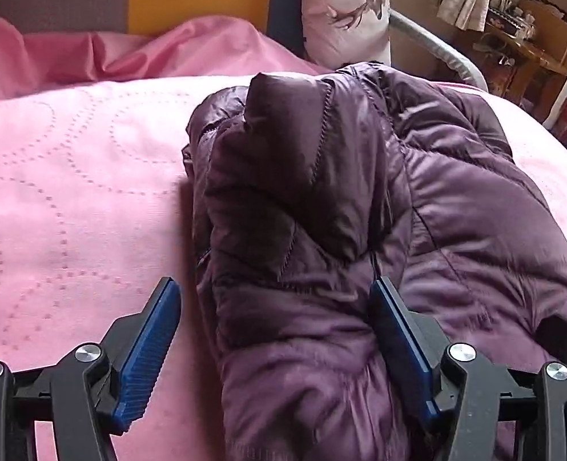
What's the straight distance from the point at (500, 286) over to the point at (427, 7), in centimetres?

Approximately 175.5 cm

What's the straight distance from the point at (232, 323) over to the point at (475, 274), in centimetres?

Approximately 9.4 cm

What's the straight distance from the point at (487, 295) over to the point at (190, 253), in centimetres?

Approximately 16.7 cm

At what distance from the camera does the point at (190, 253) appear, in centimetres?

Approximately 21.5 cm

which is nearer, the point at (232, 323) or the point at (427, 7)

The point at (232, 323)

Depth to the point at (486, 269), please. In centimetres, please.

Approximately 12.2 cm

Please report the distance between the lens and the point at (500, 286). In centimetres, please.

Approximately 12.0 cm

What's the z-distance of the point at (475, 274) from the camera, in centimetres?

Approximately 12.2 cm

